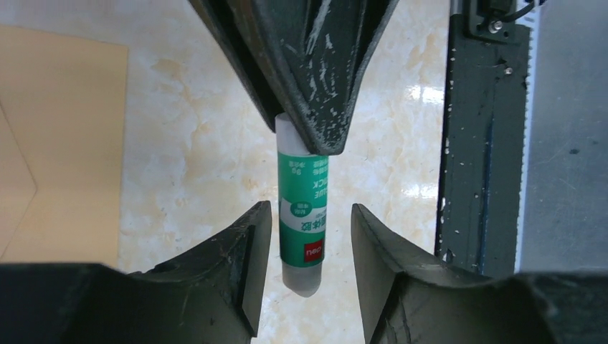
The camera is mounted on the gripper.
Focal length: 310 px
Does the envelope @ 62,71 appear on the right-hand side relative to the gripper?
1. Yes
2. No
=> 2. No
From fingertips to the green glue stick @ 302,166, what's the distance?
1. 3.2 inches
2. 2.0 inches
=> 2. 2.0 inches
How far away from the viewer does the envelope @ 62,71 sit?
1. 18.0 inches
2. 8.7 inches
3. 12.5 inches
4. 6.1 inches
=> 2. 8.7 inches
